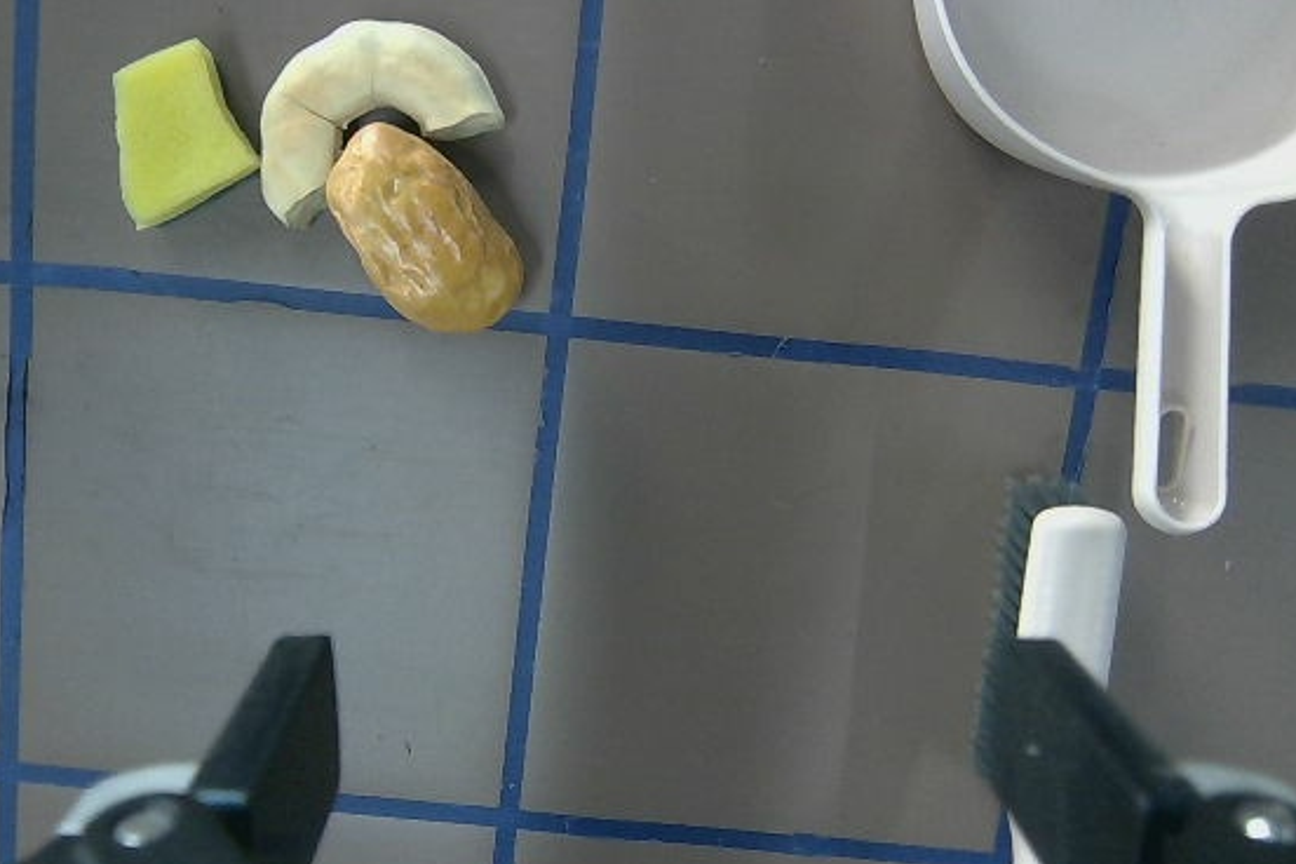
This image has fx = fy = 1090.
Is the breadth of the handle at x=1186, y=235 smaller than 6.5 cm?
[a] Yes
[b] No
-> a
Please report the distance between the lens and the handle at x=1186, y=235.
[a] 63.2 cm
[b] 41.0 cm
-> b
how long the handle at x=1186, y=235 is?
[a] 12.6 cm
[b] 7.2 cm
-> a
